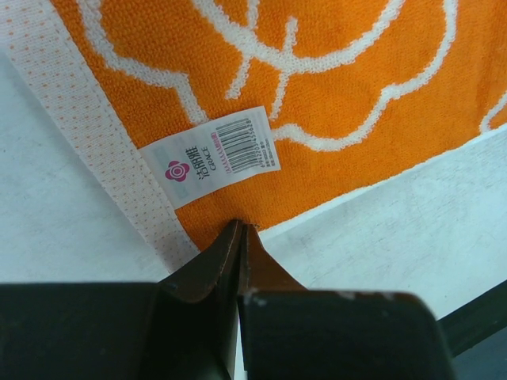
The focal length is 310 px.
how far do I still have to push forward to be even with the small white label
0.6 centimeters.
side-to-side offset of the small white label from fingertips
1.5 centimeters left.
